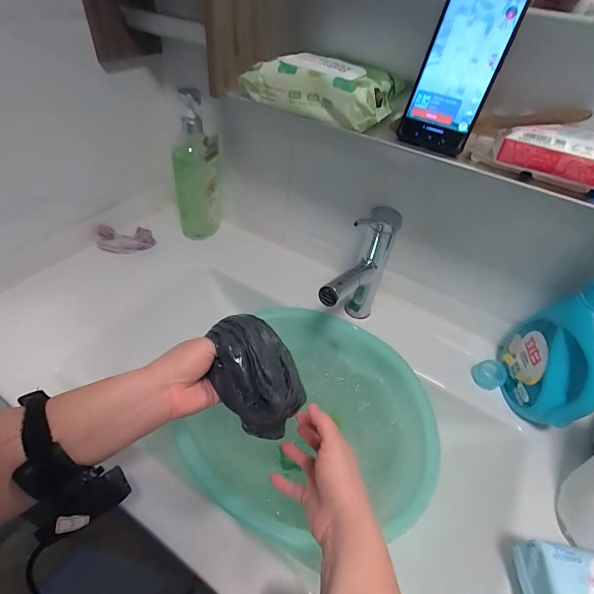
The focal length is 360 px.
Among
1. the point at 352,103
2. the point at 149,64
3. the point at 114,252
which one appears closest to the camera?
the point at 352,103

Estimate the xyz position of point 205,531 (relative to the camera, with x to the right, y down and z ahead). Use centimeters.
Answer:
(-10.2, 26.2, 40.2)

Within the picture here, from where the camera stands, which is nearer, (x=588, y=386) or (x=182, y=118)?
(x=588, y=386)

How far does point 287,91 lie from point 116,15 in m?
0.317

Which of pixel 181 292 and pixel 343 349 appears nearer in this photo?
pixel 343 349

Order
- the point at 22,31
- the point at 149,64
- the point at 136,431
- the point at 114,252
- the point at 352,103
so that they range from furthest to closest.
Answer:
1. the point at 114,252
2. the point at 149,64
3. the point at 22,31
4. the point at 352,103
5. the point at 136,431

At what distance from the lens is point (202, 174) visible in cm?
67.3

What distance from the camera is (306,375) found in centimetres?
65.1

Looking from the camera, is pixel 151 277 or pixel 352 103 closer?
pixel 352 103

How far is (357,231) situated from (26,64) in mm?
558

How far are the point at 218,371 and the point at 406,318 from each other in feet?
1.355

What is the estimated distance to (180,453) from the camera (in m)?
0.488

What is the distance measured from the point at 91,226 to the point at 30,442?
51.9cm

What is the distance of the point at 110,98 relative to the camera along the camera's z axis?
618mm

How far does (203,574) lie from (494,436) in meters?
0.427

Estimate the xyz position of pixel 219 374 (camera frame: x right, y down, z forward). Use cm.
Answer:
(-8.7, 8.7, 40.4)

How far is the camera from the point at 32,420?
0.997 feet

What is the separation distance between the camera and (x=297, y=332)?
0.660m

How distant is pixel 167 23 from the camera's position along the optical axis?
52.8 centimetres

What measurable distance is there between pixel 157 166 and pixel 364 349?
1.771 ft

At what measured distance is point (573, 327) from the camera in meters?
0.445

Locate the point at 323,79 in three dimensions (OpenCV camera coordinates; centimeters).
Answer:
(3.1, -25.0, 41.5)

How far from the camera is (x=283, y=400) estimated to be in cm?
37.7
